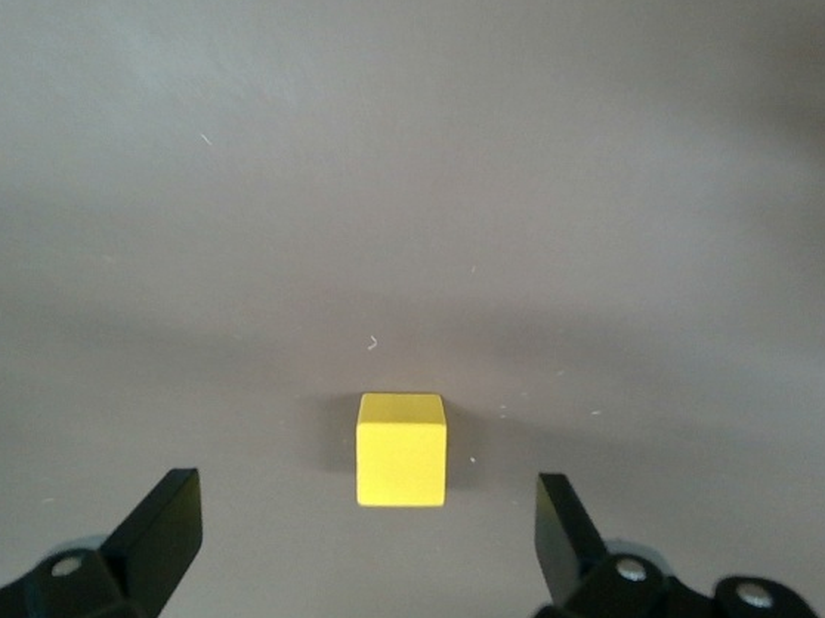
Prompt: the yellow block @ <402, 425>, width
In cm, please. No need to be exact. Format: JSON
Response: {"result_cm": 5}

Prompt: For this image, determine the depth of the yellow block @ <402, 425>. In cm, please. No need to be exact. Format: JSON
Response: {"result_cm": 32}

